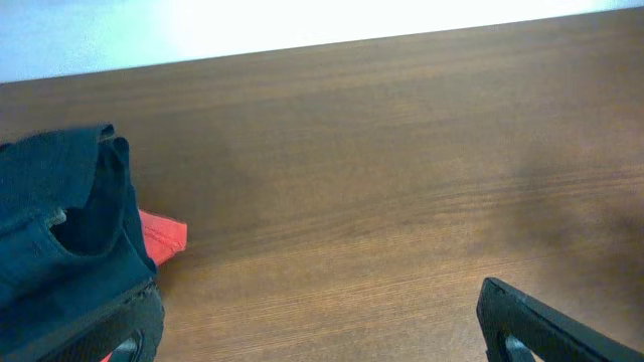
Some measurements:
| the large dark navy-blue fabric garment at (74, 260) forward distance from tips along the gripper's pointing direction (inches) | 4 |
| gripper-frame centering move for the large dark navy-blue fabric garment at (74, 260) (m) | left: 0.16, then down: 0.06 |
